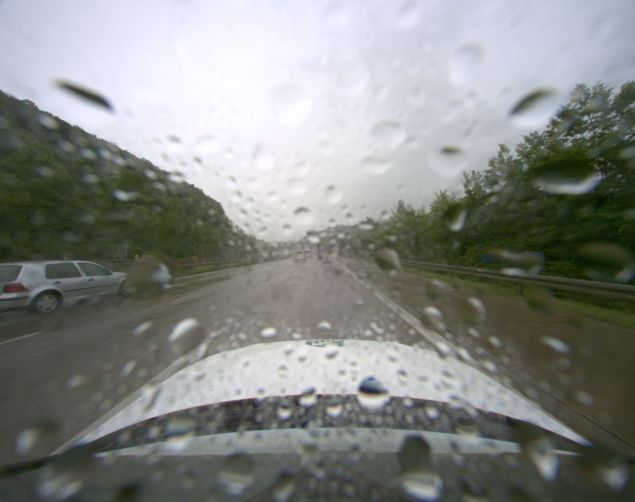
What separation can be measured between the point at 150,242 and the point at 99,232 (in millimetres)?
9015

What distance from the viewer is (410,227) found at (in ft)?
95.3

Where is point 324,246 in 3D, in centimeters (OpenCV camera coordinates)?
(72, -89, 6252)

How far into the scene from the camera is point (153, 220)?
174ft

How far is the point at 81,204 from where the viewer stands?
3487 cm

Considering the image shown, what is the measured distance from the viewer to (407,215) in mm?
35294

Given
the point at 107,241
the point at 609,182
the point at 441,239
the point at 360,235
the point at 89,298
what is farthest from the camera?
the point at 360,235

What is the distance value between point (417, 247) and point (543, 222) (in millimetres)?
14891

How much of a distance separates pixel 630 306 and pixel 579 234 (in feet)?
9.30

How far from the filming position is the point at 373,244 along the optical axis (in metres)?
50.7

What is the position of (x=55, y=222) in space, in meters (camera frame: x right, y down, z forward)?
(-37.21, -3.79, 33.22)

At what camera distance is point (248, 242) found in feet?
130

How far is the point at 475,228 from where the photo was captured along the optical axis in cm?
1948

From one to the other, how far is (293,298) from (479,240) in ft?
52.2

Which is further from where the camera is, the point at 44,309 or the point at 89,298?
the point at 89,298

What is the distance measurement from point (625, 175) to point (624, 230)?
207 centimetres

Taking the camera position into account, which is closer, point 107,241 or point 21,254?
point 21,254

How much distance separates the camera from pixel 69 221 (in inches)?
1370

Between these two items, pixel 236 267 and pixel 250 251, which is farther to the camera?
pixel 250 251

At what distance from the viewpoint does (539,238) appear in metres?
11.3

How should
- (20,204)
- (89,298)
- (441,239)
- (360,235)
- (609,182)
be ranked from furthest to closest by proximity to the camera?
(360,235)
(20,204)
(441,239)
(609,182)
(89,298)

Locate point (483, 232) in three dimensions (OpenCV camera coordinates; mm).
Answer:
(10510, -1072, 15408)

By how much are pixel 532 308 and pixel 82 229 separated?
52983 millimetres
